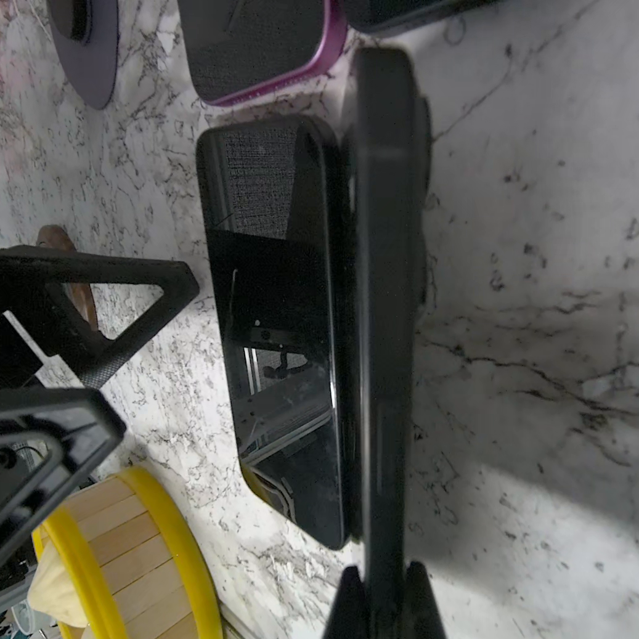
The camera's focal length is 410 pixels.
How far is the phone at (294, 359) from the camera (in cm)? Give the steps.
Physical size ≈ 14.5 cm
Opposite edges: (264, 121), (317, 539)
Apparent size = √((317 − 264)² + (539 − 121)²) = 421 px
Distance from the camera = focal length × physical size ÷ apparent size = 410 × 14.5 ÷ 421 = 14.1 cm
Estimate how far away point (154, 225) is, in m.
0.208
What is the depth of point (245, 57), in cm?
12.8
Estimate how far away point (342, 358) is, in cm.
13.4
